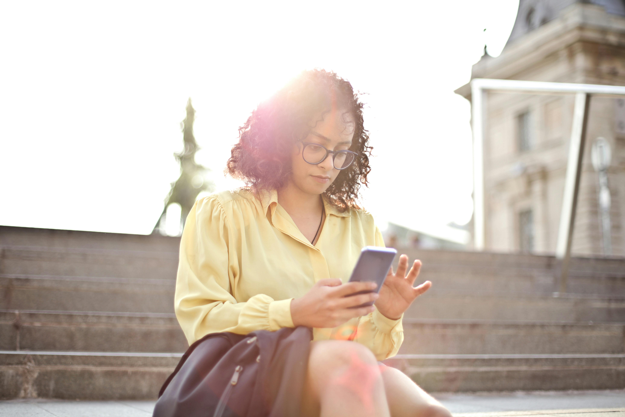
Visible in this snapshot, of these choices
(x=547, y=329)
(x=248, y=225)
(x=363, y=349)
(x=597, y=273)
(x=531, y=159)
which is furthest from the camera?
(x=531, y=159)

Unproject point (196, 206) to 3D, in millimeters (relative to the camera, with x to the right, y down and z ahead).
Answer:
(-354, -5, 1882)

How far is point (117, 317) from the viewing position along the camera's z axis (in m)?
3.64

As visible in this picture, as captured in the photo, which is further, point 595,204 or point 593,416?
point 595,204

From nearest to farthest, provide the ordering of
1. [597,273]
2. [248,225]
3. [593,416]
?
[248,225] → [593,416] → [597,273]

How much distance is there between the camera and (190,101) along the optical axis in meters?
35.4

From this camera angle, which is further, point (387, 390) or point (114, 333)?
point (114, 333)

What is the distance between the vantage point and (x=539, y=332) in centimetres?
429

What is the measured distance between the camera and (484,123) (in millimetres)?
8285

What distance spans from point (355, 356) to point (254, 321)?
0.96ft

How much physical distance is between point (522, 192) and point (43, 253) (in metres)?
22.2

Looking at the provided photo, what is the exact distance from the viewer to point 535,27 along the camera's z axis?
2586 centimetres

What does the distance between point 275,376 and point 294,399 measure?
0.07 meters

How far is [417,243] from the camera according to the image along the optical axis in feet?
69.2

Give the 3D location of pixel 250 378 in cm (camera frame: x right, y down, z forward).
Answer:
(-15, 41, 147)

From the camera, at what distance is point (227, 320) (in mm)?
1645

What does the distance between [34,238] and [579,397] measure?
5.12 meters

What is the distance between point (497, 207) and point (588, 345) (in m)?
22.3

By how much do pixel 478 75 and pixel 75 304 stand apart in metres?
24.1

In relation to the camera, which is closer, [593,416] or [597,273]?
[593,416]

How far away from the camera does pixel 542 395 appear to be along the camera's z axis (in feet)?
12.0

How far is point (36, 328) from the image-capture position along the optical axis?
3.53 metres

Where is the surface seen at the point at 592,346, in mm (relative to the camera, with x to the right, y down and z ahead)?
(2003, 987, 4409)
